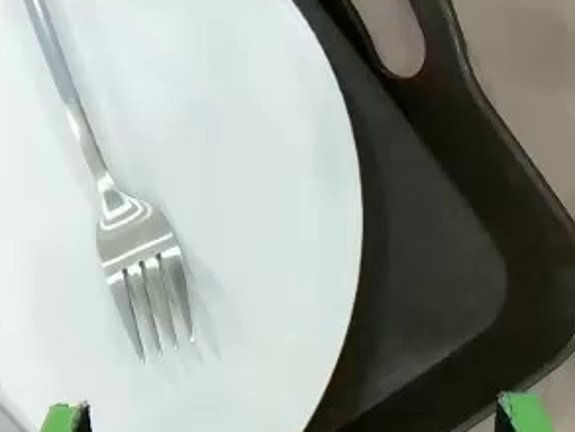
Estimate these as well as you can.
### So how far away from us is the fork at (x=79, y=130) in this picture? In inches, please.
Approx. 9.2 inches.

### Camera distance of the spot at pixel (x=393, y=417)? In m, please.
Approx. 0.226 metres.

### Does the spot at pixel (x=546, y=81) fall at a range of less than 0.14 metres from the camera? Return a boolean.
False

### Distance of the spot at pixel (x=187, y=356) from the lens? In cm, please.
Approx. 22.8 centimetres.

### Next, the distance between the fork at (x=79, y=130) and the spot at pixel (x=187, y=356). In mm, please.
Approx. 84 millimetres.

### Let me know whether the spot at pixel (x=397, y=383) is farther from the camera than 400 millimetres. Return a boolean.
False

